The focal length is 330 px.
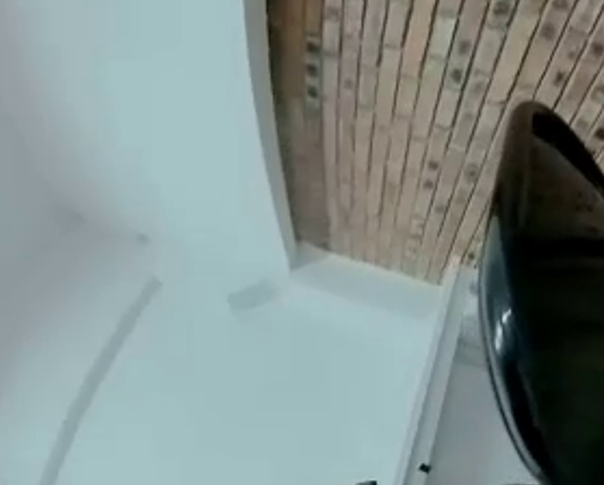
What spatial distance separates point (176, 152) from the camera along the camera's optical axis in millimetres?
1242

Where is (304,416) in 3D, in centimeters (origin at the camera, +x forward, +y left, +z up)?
(110.0, 2.6, -61.3)

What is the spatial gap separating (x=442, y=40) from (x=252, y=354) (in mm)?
1216

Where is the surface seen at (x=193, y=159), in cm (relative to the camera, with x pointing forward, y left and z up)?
(122.8, 38.0, 29.0)

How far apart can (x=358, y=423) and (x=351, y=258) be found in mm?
700

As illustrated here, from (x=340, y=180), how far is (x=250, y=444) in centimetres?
98.4

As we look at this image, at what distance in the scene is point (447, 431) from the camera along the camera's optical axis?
3.197 feet

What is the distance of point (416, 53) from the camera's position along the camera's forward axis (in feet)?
2.48

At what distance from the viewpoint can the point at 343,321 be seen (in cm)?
129.7

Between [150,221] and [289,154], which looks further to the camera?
[150,221]

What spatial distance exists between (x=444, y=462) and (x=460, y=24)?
4.368 ft

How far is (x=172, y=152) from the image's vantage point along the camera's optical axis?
4.117 feet

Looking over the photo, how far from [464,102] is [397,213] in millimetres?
462

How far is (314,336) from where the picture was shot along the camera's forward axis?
1.29 metres

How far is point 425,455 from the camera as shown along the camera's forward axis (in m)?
0.55

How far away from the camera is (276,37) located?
929mm

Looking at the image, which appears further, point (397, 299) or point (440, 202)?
point (397, 299)

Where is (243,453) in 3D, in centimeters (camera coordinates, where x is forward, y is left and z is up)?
(106.8, 25.9, -72.2)

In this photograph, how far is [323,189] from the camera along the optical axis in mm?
1245

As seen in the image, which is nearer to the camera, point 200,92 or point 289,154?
point 200,92

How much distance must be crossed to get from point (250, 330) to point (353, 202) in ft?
2.17

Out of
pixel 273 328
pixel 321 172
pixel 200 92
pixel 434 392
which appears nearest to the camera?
pixel 434 392

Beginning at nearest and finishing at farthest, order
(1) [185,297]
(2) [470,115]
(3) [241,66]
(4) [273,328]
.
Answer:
(2) [470,115] → (3) [241,66] → (4) [273,328] → (1) [185,297]
